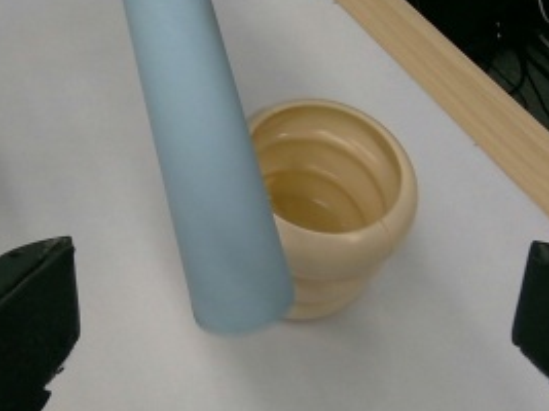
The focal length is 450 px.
I'd like to know the distance between the cup at pixel (340,208) and pixel (459,358).
(A) 12 centimeters
(B) 6 centimeters
=> A
So how far away from us is the cup at pixel (340,208) in this picture?
(A) 28 centimeters
(B) 42 centimeters
=> A
Say whether pixel (484,46) sits closer to the lens than pixel (441,379) does.
(A) No
(B) Yes
=> A
Distance between pixel (441,379) and pixel (270,42) please
(A) 31 centimeters
(B) 10 centimeters
(C) 18 centimeters
(D) 54 centimeters
=> A
From pixel (443,204), how far is pixel (91,214)?
(A) 25 centimeters
(B) 18 centimeters
=> A
